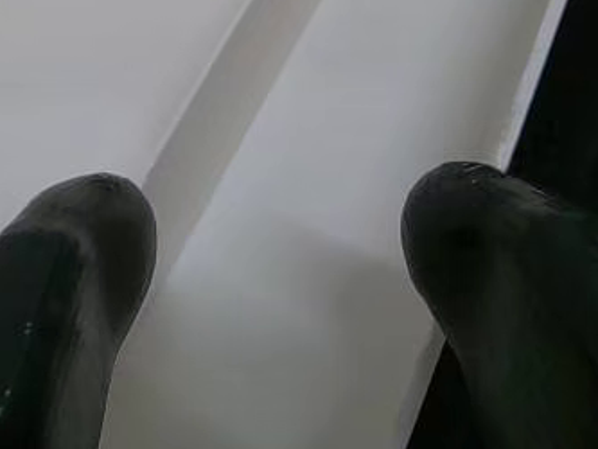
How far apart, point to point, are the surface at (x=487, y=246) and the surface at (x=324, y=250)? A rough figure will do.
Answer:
0.06 m
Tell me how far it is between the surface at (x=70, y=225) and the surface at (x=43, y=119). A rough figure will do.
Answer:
0.09 m
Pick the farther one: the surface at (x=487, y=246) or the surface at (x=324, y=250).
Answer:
The surface at (x=324, y=250)
